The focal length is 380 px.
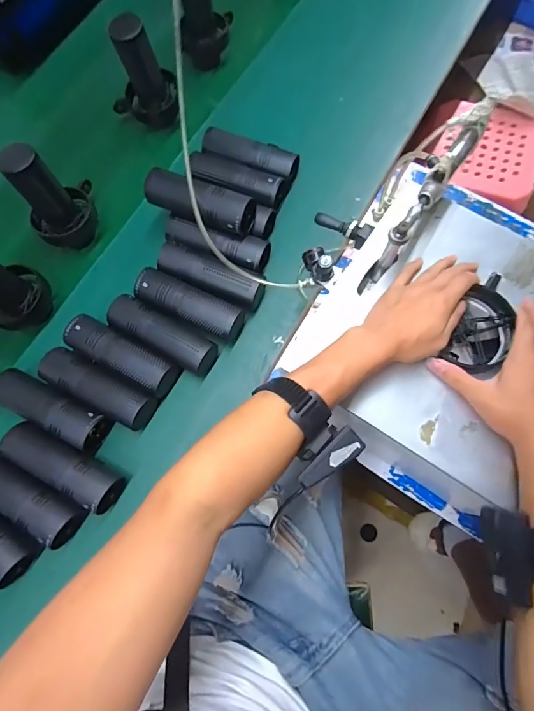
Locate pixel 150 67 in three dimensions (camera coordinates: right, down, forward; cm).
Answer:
(-19.5, -48.1, 63.6)

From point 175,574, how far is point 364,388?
0.837 ft

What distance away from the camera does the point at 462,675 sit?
38.6 cm

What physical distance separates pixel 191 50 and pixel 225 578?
91.7 centimetres

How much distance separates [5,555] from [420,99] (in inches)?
38.40

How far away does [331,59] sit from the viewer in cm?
73.8

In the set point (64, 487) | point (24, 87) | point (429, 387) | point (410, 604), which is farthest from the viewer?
point (410, 604)

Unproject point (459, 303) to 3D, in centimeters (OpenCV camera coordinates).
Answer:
(21.0, -5.7, 40.4)

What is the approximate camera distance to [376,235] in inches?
18.22

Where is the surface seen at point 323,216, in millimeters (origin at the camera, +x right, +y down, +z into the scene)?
(82, -201, 541)

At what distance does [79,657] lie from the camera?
0.19 meters

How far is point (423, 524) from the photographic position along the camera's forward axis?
81.2cm

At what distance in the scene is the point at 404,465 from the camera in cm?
53.3

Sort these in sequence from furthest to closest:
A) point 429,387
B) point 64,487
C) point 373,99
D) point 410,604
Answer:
point 410,604, point 373,99, point 64,487, point 429,387

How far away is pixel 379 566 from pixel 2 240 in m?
1.28

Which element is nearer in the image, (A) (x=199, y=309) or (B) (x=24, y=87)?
(A) (x=199, y=309)

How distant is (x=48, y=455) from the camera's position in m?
0.50

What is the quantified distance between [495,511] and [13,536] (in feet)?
1.78

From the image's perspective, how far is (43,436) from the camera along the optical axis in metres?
0.51

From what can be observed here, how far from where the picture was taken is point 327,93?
0.73m

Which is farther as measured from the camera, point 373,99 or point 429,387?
point 373,99

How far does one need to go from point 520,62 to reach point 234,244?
1323mm
